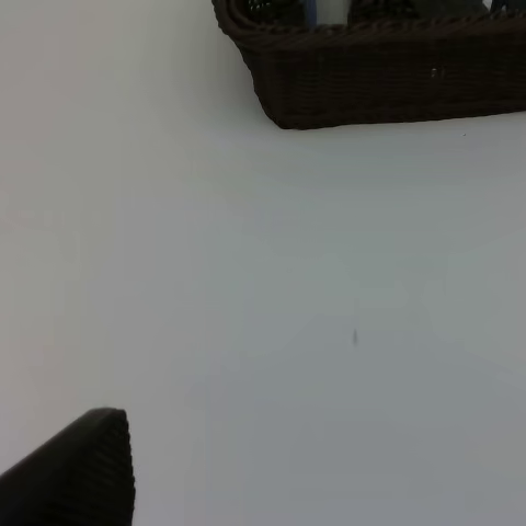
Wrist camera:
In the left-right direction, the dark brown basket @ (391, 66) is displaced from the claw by 43 mm to the right.
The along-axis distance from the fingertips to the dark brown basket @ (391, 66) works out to 398 mm.
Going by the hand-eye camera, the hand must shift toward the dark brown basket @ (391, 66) up.
